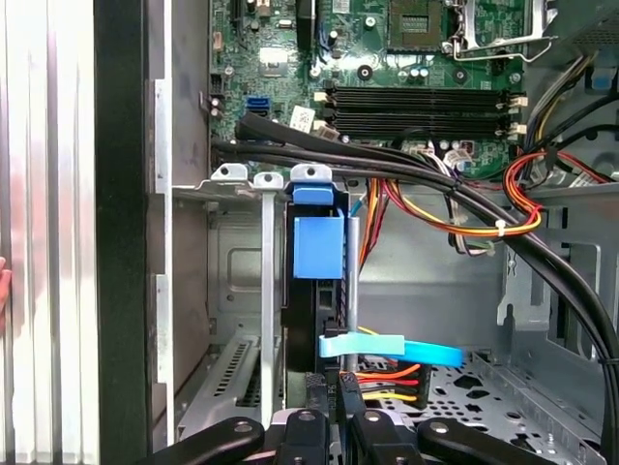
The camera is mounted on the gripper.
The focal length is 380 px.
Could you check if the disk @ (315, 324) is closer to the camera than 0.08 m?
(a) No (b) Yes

a

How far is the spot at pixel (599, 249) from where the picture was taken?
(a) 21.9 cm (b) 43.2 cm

a

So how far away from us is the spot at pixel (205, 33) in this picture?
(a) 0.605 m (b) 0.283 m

b

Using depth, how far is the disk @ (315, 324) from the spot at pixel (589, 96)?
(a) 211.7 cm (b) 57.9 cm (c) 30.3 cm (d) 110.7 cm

c

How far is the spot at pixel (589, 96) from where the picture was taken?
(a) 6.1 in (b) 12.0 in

b

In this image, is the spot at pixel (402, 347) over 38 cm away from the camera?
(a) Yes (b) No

b

